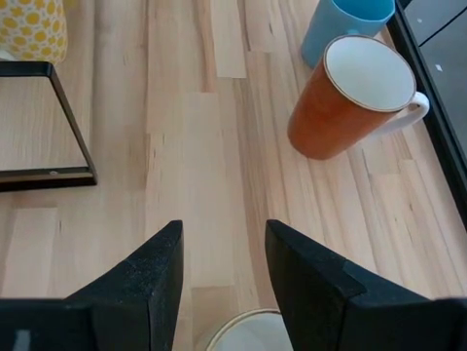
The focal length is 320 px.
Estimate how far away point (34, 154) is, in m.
0.30
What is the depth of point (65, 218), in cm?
32.8
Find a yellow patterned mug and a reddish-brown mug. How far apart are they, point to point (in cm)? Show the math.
Yellow patterned mug: pixel (23, 23), depth ≈ 27.7 cm
Reddish-brown mug: pixel (361, 86), depth ≈ 29.8 cm
Gap in the image plane ≈ 31.3 cm
Depth gap = 29.8 - 27.7 = 2.1 cm
Distance = sqrt(gap in the image plane^2 + depth gap^2) = sqrt(31.3^2 + 2.1^2) = 31.4 cm
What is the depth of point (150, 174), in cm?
36.0
